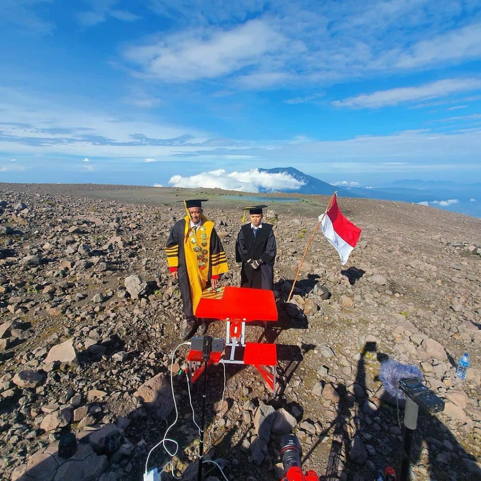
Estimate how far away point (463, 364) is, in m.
3.852
